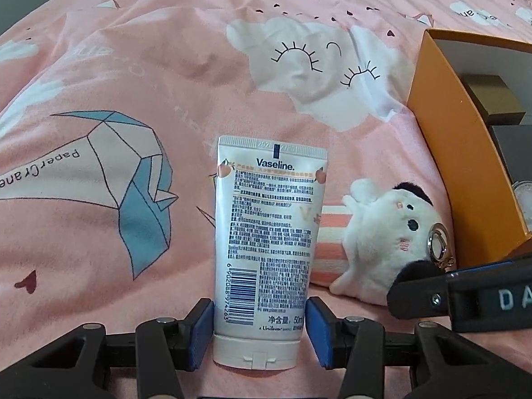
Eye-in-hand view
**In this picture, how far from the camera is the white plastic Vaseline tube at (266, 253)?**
14.1 cm.

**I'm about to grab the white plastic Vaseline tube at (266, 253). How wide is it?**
4.2 cm.

